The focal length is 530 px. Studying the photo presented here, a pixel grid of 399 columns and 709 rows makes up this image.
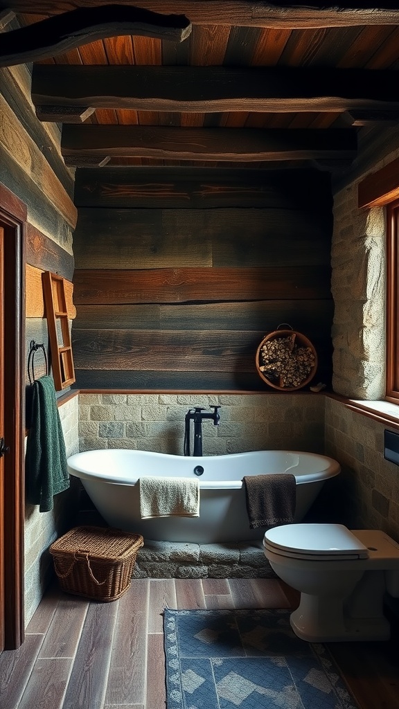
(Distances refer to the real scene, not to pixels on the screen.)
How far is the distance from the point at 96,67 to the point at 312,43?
106 centimetres

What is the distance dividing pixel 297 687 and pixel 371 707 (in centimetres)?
30

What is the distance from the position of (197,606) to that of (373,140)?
2.87 m

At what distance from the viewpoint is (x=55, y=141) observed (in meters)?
3.20

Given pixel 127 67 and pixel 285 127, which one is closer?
pixel 127 67

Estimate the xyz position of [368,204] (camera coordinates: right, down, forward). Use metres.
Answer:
(1.06, -0.94, 3.28)

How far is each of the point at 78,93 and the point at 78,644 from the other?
2690 mm

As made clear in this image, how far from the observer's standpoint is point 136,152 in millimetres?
3336

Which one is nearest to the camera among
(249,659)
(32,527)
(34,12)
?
(34,12)

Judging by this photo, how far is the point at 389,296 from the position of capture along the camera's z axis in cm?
333

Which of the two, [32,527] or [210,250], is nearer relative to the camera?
[32,527]

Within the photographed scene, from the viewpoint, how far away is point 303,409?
4035 millimetres

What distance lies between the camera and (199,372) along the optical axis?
414 centimetres

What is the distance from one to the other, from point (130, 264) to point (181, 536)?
2.04 meters

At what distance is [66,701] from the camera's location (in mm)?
2088

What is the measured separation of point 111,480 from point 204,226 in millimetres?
2077

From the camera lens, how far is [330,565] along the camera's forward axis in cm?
245

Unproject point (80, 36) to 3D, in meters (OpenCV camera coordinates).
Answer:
(-0.44, -1.17, 1.93)

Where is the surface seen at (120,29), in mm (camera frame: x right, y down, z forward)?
(-281, -1161, 1877)

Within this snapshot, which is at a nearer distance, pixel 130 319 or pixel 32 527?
pixel 32 527

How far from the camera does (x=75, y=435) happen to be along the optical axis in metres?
3.91

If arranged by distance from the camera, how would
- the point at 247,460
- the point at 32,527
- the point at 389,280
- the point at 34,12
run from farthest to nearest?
the point at 247,460
the point at 389,280
the point at 32,527
the point at 34,12

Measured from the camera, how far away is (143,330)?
162 inches
